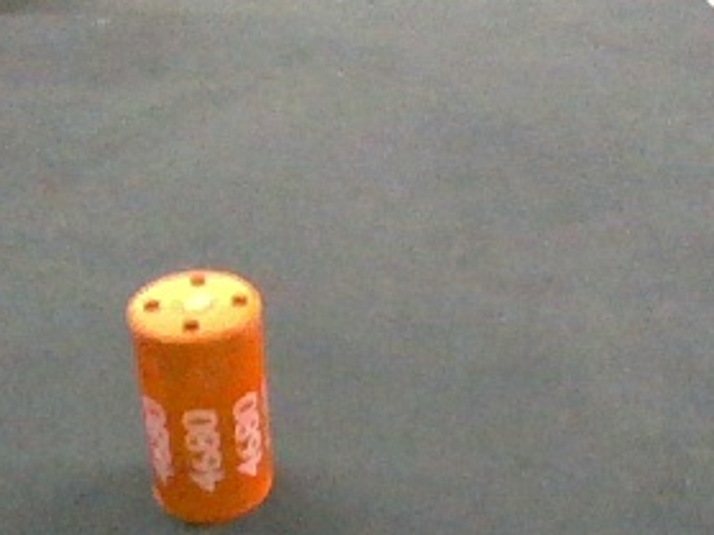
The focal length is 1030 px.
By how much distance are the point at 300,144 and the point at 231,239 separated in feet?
0.55

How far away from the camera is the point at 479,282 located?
0.55m

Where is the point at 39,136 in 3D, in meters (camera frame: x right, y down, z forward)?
(-0.226, -0.092, 0.752)

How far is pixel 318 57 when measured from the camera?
0.95 meters

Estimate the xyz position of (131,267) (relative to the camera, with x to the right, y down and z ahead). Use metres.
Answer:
(-0.121, 0.001, 0.560)

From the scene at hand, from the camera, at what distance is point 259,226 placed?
2.019 feet

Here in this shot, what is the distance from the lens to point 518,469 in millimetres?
398

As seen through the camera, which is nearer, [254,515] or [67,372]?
[254,515]

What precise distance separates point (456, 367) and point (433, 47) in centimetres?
58.5

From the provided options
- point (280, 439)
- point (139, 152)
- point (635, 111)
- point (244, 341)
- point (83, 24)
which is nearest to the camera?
point (244, 341)

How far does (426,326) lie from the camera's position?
50.6cm

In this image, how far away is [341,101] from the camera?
84.5 centimetres

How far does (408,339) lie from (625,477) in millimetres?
135

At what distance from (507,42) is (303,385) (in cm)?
64.1

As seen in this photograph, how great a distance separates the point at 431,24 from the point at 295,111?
0.30m

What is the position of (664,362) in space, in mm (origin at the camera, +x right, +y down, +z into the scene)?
(144, 45, 476)

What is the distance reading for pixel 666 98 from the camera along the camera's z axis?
34.25 inches

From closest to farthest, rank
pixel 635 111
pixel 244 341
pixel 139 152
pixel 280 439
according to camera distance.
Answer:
pixel 244 341
pixel 280 439
pixel 139 152
pixel 635 111

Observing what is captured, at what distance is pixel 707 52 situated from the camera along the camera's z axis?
3.260ft

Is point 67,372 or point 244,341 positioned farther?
point 67,372

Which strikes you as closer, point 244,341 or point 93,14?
point 244,341

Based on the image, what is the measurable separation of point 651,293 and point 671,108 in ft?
1.13

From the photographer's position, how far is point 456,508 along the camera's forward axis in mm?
376
